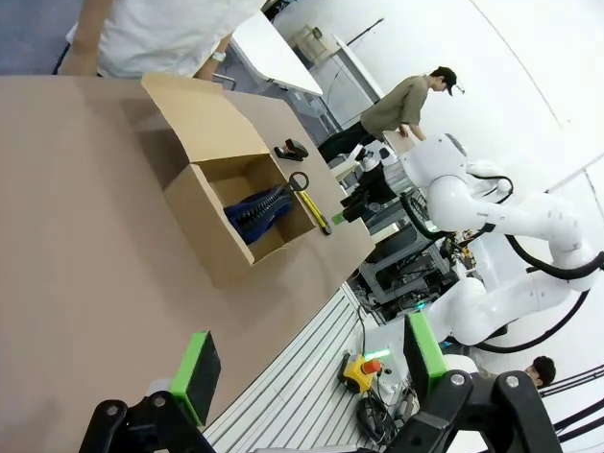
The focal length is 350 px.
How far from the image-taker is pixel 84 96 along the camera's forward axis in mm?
484

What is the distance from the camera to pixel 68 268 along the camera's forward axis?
355 millimetres

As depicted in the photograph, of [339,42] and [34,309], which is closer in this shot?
[34,309]

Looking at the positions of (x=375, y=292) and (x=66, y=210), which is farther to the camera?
(x=375, y=292)

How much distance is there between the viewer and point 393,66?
12.623ft

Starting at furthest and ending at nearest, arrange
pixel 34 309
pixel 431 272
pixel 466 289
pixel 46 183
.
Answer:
1. pixel 431 272
2. pixel 466 289
3. pixel 46 183
4. pixel 34 309

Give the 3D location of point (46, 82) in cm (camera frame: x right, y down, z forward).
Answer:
(-41.9, -23.8, 42.6)

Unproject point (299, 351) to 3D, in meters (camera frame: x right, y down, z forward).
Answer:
(-0.007, 0.301, 0.801)

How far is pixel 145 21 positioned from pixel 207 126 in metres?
0.26

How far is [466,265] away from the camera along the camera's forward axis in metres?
2.61

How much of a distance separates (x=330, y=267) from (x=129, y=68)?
2.160 feet

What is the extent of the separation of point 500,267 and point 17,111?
2.80m

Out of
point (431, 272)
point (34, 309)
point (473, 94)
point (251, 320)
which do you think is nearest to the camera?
point (34, 309)

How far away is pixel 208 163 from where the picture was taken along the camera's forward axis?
1.813ft

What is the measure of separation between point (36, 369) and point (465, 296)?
90.9cm

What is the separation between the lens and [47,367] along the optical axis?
0.917 feet

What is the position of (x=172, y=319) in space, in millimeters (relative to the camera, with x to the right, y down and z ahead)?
(-178, 127, 444)

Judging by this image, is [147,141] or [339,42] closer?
[147,141]

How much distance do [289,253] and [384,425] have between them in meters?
0.57

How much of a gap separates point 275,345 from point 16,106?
0.57 meters

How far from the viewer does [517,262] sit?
2234 millimetres

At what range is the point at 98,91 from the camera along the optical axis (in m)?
0.52

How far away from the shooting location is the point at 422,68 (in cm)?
369.3
